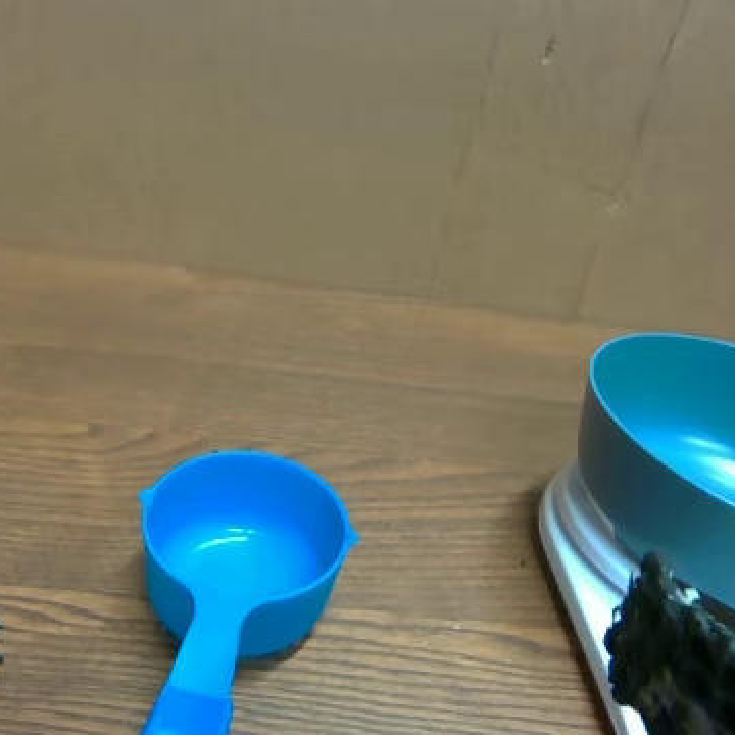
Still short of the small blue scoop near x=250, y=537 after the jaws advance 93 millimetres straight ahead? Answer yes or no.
yes
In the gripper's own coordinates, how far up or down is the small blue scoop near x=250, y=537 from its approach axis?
Go 140 millimetres down.
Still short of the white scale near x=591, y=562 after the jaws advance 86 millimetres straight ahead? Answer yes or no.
yes
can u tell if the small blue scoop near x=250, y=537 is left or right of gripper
Left, I think.
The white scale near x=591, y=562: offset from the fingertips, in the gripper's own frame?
Go 131 millimetres right, 150 millimetres down and 173 millimetres forward.
